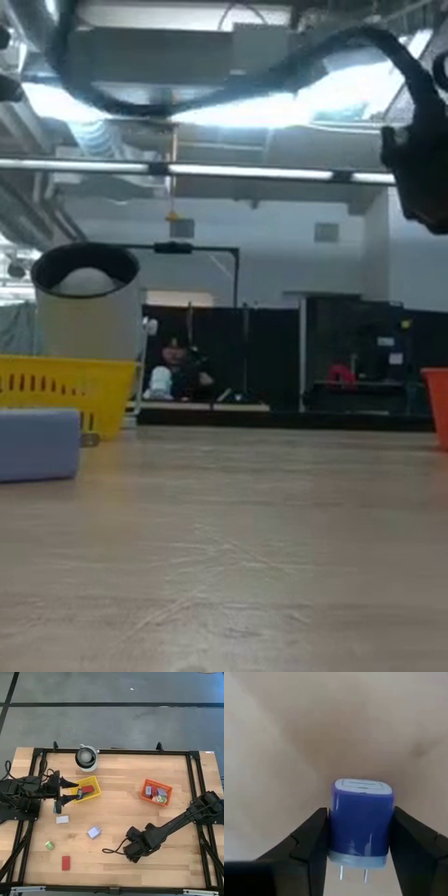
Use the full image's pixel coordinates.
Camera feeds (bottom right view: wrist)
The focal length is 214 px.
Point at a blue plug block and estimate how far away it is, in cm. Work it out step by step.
Location: (360, 818)
Edge pixels: (356, 868), (364, 780)
Size in the image = sqrt((364 - 356)^2 + (868 - 780)^2) = 88 px
Real size ≈ 4.0 cm
Distance from the camera = focal length * real size / size in the image = 214 * 4.0 / 88 = 9.7 cm
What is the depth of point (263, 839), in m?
0.12
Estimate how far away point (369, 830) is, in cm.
8.9
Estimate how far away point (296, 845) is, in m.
0.07
